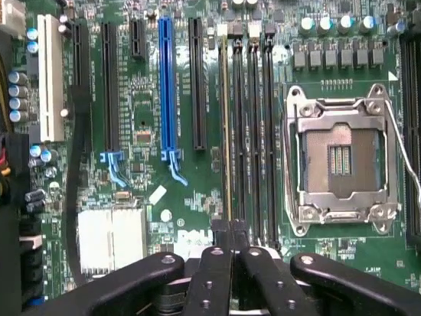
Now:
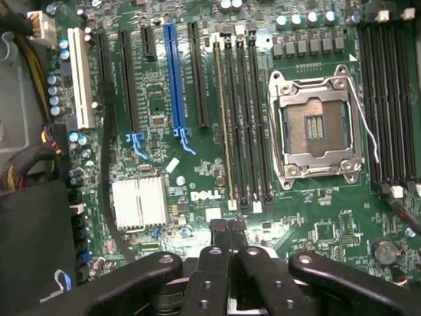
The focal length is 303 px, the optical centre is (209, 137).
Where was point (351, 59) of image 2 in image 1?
[391, 78]
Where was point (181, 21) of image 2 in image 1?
[181, 16]
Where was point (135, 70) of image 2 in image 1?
[119, 73]
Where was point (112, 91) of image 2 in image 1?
[88, 97]
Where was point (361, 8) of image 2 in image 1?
[406, 16]
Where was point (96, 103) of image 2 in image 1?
[66, 111]
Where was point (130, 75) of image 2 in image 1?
[112, 78]
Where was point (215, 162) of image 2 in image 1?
[211, 195]
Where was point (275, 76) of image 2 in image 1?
[293, 93]
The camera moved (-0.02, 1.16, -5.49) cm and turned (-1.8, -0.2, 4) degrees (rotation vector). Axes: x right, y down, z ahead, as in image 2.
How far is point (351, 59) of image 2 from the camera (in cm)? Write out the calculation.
Same point in image 1: (391, 78)
Lens distortion: small
Corrected for the turn = (391, 78) rotated by (1.8, 0.2, -4) degrees = (389, 55)
Disparity in x = 389 - 351 = 38 px
Pixels from centre = 389 - 209 = 180 px
Depth = (focal length * move right - pixels from centre * move ahead) / disparity = (303 * (-0.02) - 180 * (-5.49)) / 38 = (-6.06 - (-988.2)) / 38 = 982.14 / 38 = 25.8 cm
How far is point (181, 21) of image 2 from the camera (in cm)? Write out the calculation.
Same point in image 1: (181, 16)
Lens distortion: small
Corrected for the turn = (181, 16) rotated by (1.8, 0.2, -4) degrees = (173, 7)
Disparity in y = 7 - 21 = -14 px
Pixels from centre = 7 - 137 = -130 px
Depth = (focal length * move down - pixels from centre * move ahead) / disparity = (303 * 1.16 - (-130) * (-5.49)) / (-14) = (351.48 - 713.7) / (-14) = -362.22 / (-14) = 25.9 cm
